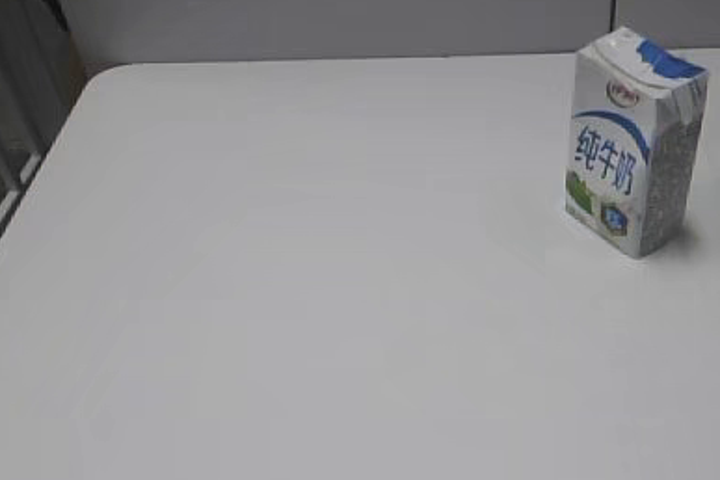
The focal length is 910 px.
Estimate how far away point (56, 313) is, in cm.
49.9
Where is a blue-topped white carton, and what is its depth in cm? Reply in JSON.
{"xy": [640, 95], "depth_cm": 45.6}
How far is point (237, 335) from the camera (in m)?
0.485
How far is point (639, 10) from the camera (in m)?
0.656
